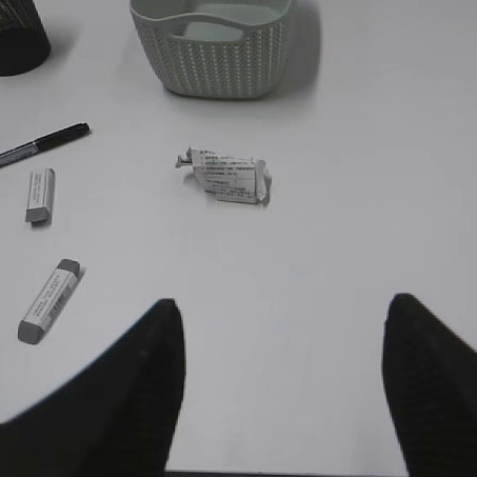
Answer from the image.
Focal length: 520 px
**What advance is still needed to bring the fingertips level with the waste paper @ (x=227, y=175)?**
Still 306 mm.

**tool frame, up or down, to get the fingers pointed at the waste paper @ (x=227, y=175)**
You'd move down.

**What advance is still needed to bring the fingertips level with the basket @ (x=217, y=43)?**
Still 392 mm.

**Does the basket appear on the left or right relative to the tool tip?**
Should be left.

